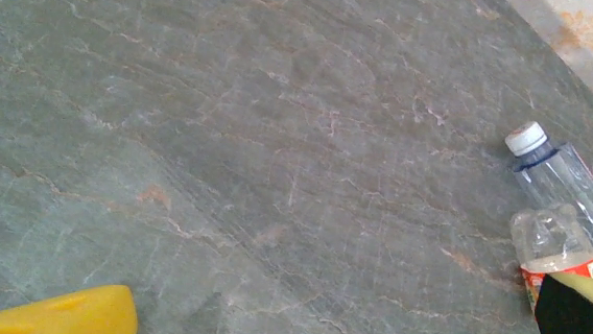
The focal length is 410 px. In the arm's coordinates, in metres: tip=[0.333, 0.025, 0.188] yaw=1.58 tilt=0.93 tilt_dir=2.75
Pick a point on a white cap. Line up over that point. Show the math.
White cap: pixel (529, 135)
Spot straight below the gripper: (200, 302)
Gap right in the image ≈ 0.259 m
Gap up in the image ≈ 0.137 m
Image right, in the arm's axes = (cos(yaw), sin(yaw)) = (cos(1.58), sin(1.58)) = (-0.009, 1.000)
Image up, in the arm's axes = (-sin(yaw), cos(yaw)) = (-1.000, -0.009)
Move = gap right × image right + gap up × image up = 0.259 × (-0.009, 1.000) + 0.137 × (-1.000, -0.009) = (-0.139, 0.258) m
New position = tip + move = (0.333, 0.025) + (-0.139, 0.258) = (0.194, 0.283) m
Length of the move = √((-0.139)² + 0.258²) = 0.293 m
Lined up before the move (within 0.02 m)? 0.293 ≥ 0.02, so no
